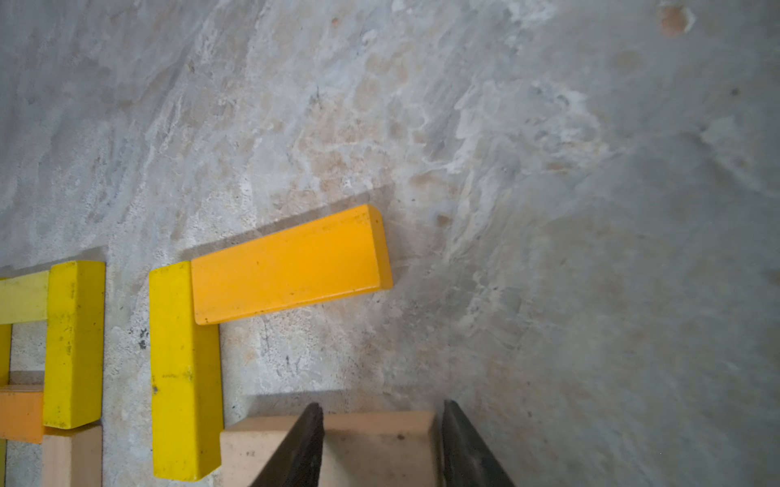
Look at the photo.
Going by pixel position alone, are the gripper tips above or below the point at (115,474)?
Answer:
above
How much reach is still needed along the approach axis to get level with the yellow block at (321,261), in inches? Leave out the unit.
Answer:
1.2
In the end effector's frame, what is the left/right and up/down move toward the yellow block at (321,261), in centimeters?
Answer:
left 2.3 and up 4.0
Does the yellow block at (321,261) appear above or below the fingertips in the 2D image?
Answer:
above
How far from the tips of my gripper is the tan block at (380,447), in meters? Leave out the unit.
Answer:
0.009
